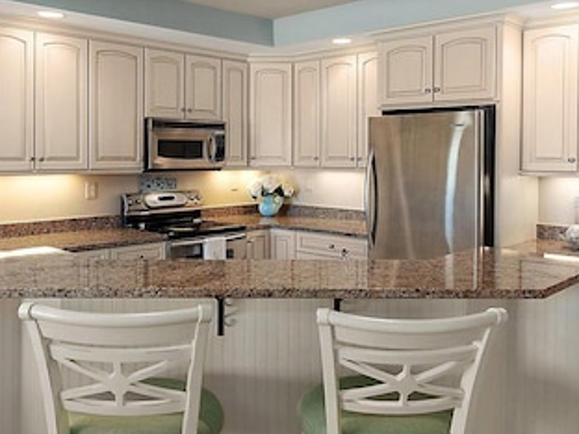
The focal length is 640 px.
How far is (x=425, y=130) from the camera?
4.06 meters

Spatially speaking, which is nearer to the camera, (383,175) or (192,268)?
(192,268)

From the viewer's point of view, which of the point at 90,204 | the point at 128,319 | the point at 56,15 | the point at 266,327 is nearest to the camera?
the point at 128,319

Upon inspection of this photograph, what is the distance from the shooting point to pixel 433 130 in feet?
13.2

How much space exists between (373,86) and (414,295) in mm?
3121

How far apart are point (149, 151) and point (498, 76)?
239cm

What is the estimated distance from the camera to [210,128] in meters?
4.91

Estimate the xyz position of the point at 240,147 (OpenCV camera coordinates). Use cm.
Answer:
(-41, -58, 521)

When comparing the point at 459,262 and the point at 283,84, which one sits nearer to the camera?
the point at 459,262

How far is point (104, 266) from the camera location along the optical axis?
227cm

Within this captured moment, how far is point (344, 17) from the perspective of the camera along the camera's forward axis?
15.1ft

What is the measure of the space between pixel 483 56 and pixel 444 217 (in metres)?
1.02

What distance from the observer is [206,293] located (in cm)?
185

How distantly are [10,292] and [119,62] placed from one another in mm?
2863

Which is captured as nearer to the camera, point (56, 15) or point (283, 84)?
point (56, 15)

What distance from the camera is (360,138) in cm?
481

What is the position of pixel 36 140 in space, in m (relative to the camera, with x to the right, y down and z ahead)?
(-1.60, -0.49, 3.95)

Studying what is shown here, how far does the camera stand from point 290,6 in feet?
15.1

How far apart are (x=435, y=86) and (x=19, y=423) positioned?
10.1 ft

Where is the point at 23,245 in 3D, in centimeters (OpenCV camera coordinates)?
(-163, 17, 384)

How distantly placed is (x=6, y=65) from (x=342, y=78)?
7.94 feet

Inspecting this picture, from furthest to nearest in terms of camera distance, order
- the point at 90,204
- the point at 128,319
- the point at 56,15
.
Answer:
1. the point at 90,204
2. the point at 56,15
3. the point at 128,319

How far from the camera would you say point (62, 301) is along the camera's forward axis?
2.18 meters
